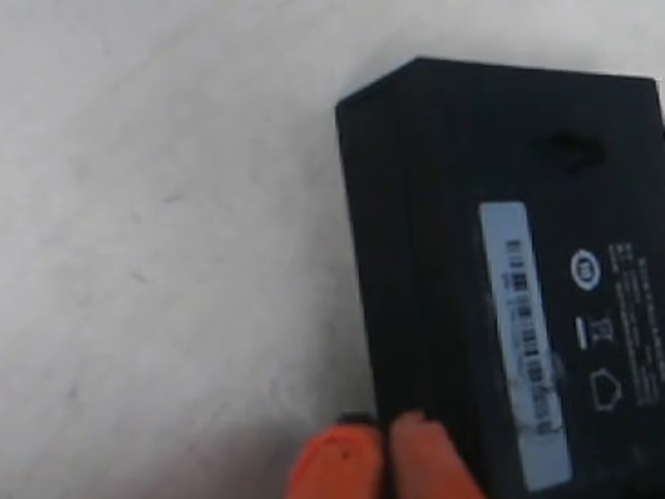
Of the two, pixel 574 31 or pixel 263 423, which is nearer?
pixel 263 423

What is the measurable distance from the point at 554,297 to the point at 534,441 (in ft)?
0.065

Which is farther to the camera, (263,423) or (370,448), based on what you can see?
(263,423)

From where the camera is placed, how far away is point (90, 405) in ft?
0.371

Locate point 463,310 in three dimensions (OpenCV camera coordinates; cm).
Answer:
(1.7, 0.8, 11.5)

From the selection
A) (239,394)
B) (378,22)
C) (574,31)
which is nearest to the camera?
(239,394)

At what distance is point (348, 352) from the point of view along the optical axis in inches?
5.28

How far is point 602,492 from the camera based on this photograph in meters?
0.122

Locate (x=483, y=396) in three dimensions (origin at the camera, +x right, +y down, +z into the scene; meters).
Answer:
(0.019, 0.019, 0.114)

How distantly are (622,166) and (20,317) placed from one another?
0.088m

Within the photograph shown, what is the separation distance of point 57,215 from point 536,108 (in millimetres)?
67

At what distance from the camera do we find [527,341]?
119mm

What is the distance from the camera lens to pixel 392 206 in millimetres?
123

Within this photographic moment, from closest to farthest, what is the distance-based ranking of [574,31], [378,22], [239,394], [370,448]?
1. [370,448]
2. [239,394]
3. [378,22]
4. [574,31]

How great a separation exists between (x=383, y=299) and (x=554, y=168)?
0.031m

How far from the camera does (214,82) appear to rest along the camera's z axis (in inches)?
5.11

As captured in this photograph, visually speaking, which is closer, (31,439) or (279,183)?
(31,439)

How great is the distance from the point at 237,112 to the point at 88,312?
0.119 ft

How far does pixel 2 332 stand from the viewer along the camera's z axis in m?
0.109

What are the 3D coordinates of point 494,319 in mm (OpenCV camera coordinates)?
(21, 9, 116)

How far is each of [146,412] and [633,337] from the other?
70mm

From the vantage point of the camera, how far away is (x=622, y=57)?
0.182m

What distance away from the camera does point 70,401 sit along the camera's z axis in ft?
0.367
